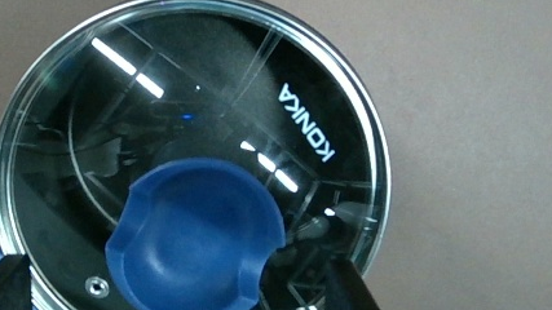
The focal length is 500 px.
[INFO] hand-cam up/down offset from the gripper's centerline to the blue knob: 1.4 cm up
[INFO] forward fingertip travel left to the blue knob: 1.1 cm
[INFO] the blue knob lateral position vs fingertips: 0.6 cm right
